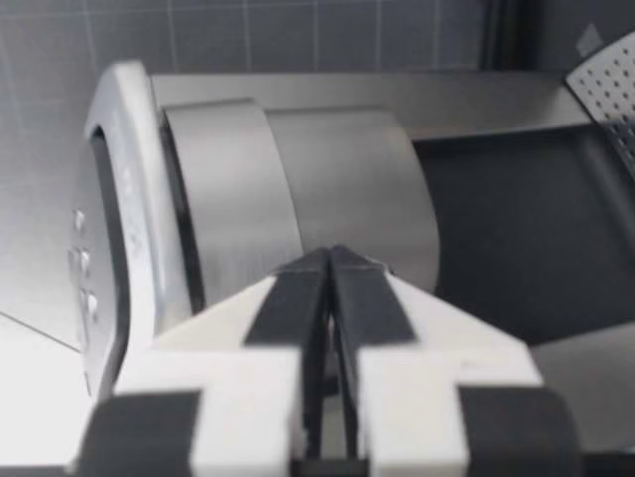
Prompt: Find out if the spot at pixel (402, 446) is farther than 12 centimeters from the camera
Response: no

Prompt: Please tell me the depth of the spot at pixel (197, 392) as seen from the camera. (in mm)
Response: The camera is 61 millimeters from the spot at pixel (197, 392).

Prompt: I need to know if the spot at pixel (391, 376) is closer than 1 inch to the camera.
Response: no

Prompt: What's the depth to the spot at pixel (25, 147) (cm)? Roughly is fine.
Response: The depth is 41 centimeters.

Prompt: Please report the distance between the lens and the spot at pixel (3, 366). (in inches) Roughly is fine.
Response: Approximately 19 inches.

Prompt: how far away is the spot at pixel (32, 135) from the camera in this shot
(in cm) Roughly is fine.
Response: 41 centimeters or so.

